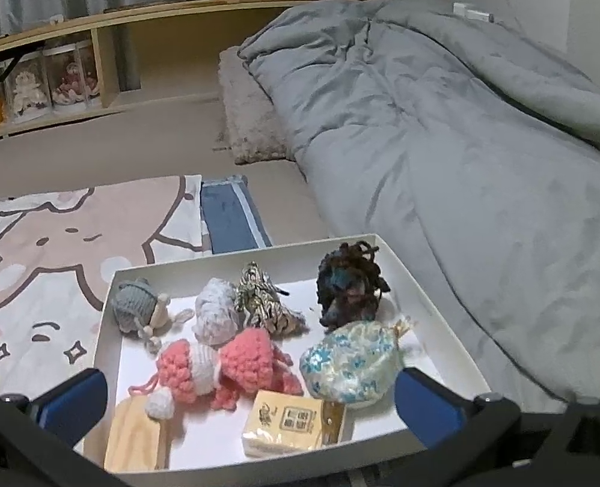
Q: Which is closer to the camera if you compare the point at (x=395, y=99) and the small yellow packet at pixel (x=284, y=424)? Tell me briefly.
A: The closer one is the small yellow packet at pixel (x=284, y=424).
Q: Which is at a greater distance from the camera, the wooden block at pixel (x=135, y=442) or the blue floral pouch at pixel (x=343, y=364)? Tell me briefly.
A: It's the blue floral pouch.
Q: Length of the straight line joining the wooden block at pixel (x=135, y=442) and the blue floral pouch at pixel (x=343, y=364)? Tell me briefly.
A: Around 0.186 metres, point to point.
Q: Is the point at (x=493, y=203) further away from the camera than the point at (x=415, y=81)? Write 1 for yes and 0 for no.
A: 0
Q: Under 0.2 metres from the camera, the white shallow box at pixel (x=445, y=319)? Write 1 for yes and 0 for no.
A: 0
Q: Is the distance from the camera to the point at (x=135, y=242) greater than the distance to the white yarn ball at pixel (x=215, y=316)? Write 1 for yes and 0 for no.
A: 1
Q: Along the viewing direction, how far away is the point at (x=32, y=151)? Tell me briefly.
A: About 0.990 metres.
